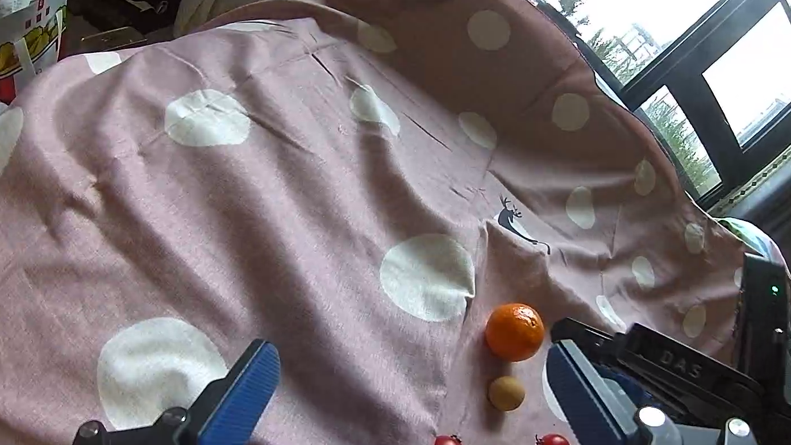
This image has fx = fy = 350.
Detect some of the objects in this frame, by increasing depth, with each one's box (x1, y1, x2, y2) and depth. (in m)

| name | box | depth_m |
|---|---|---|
| small brown round fruit | [488, 376, 526, 411] | 0.224 |
| orange fruit | [485, 303, 544, 362] | 0.243 |

